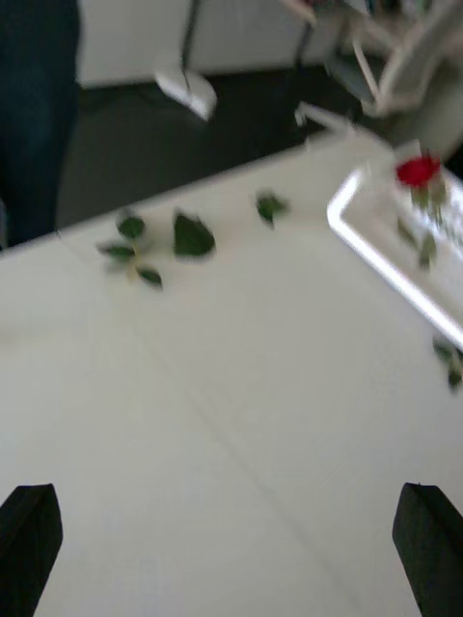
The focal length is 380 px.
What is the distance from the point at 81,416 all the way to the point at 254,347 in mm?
249

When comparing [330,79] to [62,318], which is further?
[330,79]

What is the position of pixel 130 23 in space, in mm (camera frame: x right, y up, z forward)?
(-509, 1475, 1929)

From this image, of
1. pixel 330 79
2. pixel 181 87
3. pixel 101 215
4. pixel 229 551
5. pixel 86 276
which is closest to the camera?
pixel 229 551

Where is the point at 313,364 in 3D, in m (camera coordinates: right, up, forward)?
(0.125, -0.084, 0.567)

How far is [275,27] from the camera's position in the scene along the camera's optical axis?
2.54m

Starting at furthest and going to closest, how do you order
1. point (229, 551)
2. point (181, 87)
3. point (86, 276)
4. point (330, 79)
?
point (330, 79) > point (181, 87) > point (86, 276) > point (229, 551)

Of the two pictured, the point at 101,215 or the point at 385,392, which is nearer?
the point at 385,392

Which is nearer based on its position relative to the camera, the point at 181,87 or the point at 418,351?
the point at 418,351

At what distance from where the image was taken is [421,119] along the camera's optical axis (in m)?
2.74

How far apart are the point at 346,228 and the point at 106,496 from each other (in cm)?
59.7

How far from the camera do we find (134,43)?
2.02 meters

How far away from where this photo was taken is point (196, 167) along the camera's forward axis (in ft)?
6.56

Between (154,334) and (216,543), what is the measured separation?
0.26 metres

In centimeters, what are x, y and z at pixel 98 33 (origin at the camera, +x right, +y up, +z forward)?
(-65.2, 138.0, 186.7)

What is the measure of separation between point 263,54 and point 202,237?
2.65 meters

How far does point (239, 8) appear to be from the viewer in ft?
7.41

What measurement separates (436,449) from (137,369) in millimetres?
442

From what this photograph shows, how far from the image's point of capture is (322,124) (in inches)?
103.37

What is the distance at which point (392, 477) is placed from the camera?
503 mm

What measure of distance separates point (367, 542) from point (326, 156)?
803 mm

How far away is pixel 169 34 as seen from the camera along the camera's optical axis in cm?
210.2

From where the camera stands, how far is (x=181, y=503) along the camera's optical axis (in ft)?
1.36
